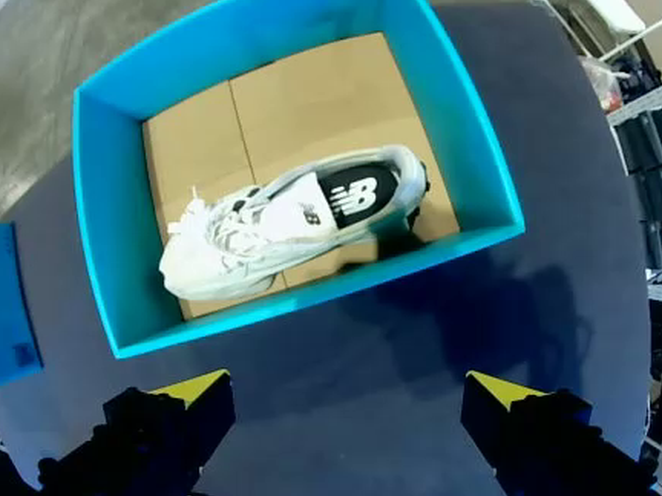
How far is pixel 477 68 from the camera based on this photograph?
0.35 metres

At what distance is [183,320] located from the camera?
375mm

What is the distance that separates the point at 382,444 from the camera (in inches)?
14.11

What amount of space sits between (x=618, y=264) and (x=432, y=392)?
33.5 cm

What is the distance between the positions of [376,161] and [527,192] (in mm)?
210

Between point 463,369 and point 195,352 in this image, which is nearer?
point 463,369

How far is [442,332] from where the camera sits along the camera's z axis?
354 millimetres

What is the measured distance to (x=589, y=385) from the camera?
1.093 feet

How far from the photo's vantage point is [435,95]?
0.28 metres

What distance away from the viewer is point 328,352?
364 millimetres

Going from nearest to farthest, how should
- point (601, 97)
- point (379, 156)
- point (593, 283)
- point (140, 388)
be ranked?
point (379, 156)
point (593, 283)
point (140, 388)
point (601, 97)

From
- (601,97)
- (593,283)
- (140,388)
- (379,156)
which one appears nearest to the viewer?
(379,156)

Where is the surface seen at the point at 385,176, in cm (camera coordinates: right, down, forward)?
(5.3, -7.0, 30.9)

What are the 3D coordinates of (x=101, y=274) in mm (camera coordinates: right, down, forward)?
(-220, 23, 251)

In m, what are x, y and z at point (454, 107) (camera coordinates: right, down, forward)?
(0.108, -0.127, 0.254)

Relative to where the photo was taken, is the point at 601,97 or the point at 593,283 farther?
the point at 601,97

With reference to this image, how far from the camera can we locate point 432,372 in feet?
1.16

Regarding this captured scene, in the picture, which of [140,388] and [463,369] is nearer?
[463,369]

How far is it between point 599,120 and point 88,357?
0.89 metres

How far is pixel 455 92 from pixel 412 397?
0.34m

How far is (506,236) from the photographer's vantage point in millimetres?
216

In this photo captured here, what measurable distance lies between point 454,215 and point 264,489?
0.46 metres

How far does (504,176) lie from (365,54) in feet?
0.84
